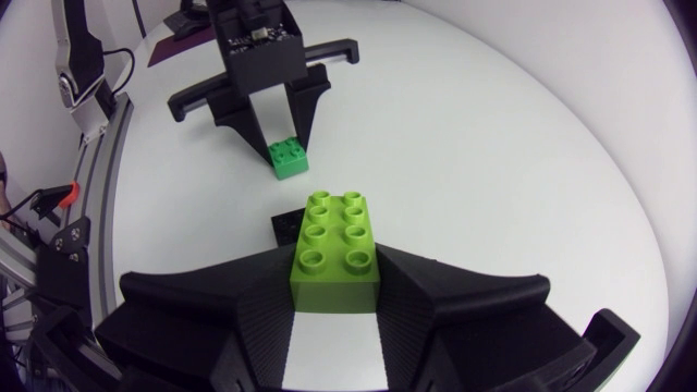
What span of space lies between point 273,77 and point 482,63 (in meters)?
0.522

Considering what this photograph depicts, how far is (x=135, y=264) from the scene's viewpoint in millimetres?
175

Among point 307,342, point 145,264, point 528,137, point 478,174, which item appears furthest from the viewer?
point 528,137

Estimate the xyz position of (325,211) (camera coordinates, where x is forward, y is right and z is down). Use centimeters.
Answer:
(11.4, -0.7, 1.3)

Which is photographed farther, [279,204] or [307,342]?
[279,204]

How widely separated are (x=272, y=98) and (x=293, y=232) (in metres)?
0.211

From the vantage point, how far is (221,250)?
19.3 centimetres

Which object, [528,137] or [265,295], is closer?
[265,295]

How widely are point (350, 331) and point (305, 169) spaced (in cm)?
15.3

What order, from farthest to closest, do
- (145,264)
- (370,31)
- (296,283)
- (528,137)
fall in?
(370,31)
(528,137)
(145,264)
(296,283)

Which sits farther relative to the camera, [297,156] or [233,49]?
[297,156]

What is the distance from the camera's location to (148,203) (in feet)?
0.710

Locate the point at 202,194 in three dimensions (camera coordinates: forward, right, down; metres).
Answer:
(0.226, -0.140, 0.011)

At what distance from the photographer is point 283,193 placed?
0.754 feet

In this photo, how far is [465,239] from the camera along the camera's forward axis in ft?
0.670

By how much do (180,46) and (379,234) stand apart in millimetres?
688

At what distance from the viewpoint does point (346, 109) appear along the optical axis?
1.005 feet

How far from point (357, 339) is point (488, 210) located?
17.8 centimetres

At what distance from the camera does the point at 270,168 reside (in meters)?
0.247

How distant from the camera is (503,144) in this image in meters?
0.283

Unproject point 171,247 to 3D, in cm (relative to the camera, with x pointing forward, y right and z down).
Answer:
(19.0, -15.8, 6.1)

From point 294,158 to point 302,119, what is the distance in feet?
0.130

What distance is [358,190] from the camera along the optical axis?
234 mm
